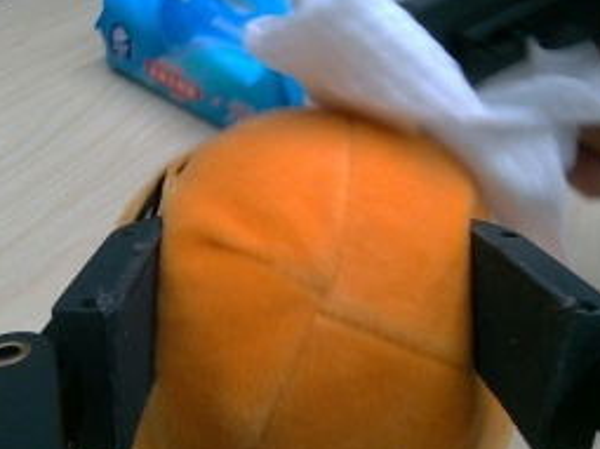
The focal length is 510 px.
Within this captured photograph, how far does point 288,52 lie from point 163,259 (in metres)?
0.049

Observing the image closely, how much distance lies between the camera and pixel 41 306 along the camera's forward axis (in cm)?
22.8

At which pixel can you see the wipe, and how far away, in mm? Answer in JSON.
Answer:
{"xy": [424, 78], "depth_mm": 102}

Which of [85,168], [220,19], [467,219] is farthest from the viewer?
[220,19]

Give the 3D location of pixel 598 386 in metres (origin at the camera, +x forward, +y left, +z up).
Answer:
(0.073, -0.041, -0.022)

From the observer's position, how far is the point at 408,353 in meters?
0.083

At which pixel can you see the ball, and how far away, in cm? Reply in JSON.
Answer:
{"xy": [321, 325], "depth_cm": 8.1}

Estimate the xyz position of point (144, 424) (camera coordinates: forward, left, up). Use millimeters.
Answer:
(87, 27, -35)

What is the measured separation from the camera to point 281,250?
0.271ft

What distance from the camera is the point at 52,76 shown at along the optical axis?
0.392 metres

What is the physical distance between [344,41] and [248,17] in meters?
0.274

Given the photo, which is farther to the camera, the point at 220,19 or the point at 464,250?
the point at 220,19

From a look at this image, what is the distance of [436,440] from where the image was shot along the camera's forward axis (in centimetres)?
8.5

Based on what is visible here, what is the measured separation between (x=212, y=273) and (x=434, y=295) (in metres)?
0.037

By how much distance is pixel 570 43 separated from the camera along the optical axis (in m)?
0.116

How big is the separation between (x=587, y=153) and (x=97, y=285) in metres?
0.168

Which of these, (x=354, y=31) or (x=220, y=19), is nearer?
(x=354, y=31)

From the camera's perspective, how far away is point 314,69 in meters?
0.105

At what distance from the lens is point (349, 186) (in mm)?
98
